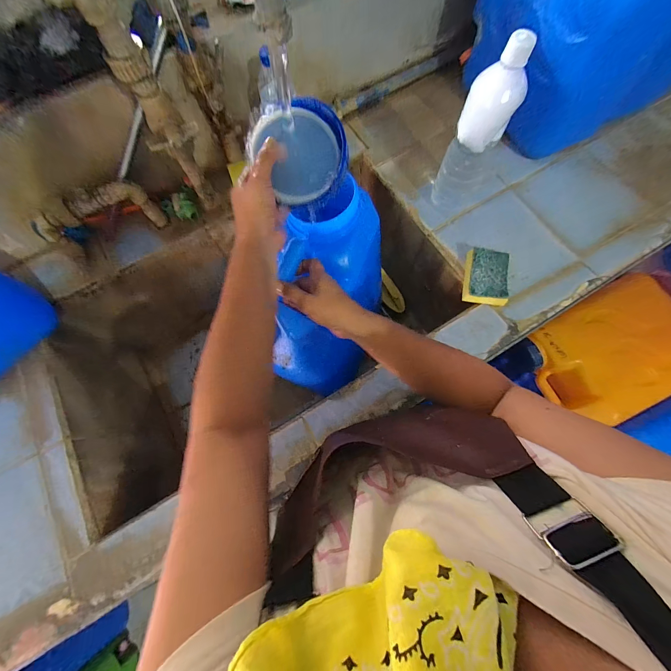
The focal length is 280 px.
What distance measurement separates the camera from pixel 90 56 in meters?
0.379

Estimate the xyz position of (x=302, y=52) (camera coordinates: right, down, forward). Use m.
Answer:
(-0.063, -0.531, 0.534)

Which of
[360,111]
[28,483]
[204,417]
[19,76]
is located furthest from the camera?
[360,111]

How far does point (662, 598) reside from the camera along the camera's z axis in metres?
0.133

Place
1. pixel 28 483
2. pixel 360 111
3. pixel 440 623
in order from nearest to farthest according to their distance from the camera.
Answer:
pixel 440 623, pixel 28 483, pixel 360 111

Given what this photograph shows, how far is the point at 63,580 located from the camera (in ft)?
1.368

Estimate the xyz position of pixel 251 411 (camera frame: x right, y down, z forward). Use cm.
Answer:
(-8.4, 7.6, 28.6)

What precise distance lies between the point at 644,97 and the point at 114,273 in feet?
3.673

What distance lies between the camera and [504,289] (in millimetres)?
502

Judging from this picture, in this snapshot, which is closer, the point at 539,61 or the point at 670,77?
the point at 539,61

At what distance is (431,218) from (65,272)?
75.1 cm

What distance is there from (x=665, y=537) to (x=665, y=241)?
2.194 ft

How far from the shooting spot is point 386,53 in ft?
2.066

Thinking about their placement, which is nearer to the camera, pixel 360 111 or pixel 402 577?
pixel 402 577

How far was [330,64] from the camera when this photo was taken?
0.587 metres

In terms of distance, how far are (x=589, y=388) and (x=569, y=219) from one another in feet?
1.473

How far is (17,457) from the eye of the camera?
0.485 m

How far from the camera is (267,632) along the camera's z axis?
0.139m

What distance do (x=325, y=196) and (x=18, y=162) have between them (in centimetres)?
51.1

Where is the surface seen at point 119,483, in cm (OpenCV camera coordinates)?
(-39.4, 27.0, 52.0)

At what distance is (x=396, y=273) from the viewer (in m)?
0.773

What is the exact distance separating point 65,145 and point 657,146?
112.8 cm

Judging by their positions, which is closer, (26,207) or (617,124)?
(26,207)
